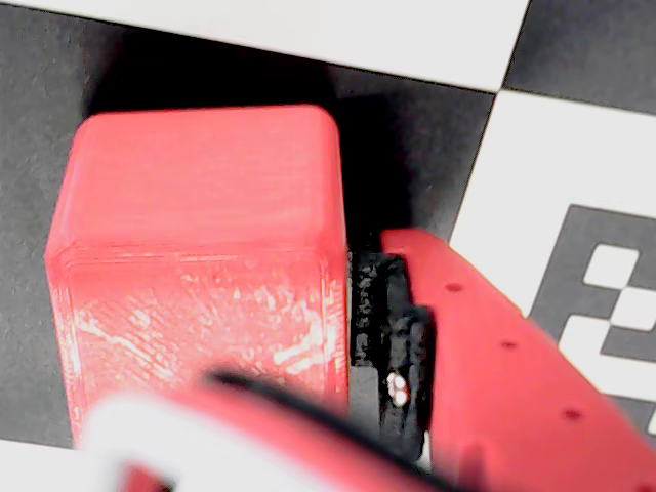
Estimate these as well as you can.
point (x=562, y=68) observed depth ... 11.3 cm
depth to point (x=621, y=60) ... 11.3 cm
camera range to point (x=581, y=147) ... 12.2 cm
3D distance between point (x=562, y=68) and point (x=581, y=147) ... 1.6 cm
